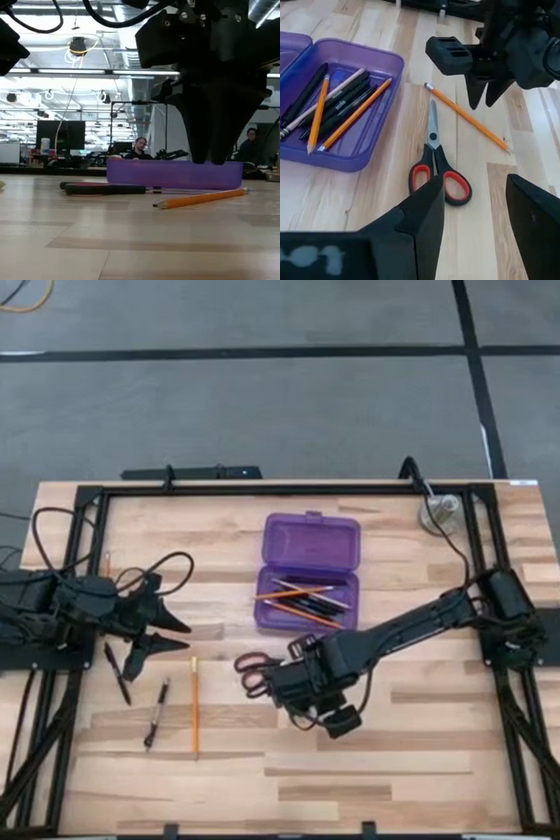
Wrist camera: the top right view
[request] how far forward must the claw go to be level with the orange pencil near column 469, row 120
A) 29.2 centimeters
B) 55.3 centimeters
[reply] A
